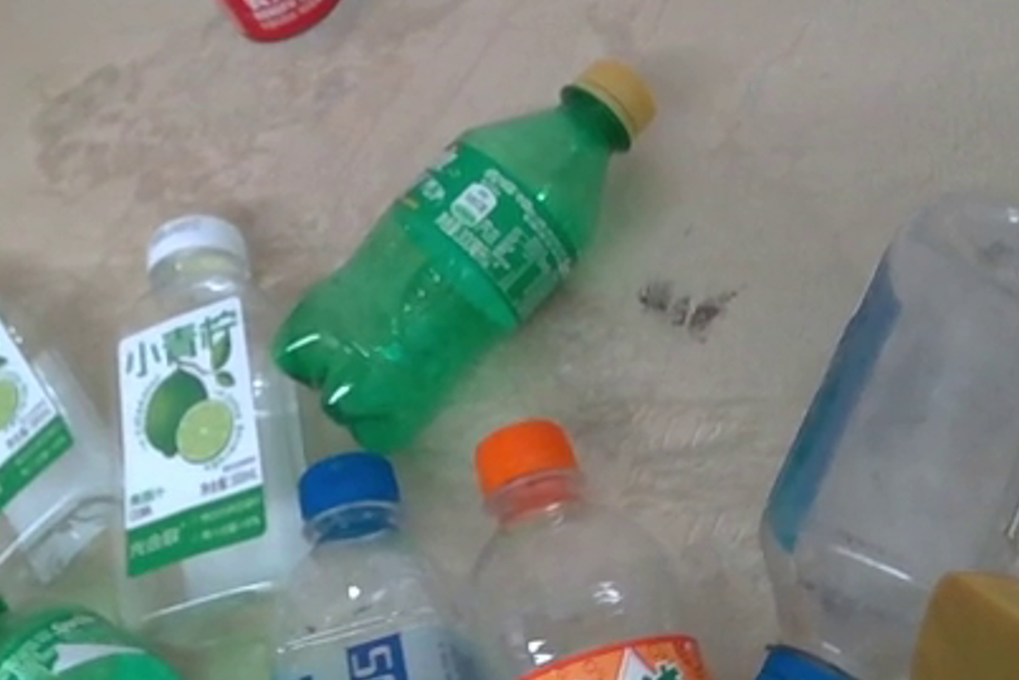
Toward the soda bottle near x=914, y=473, the green bottle near x=494, y=226 must move in the image in this vertical direction: down.
Which way the green bottle near x=494, y=226 moves to reach the soda bottle near x=914, y=473, left or right in the image: right.
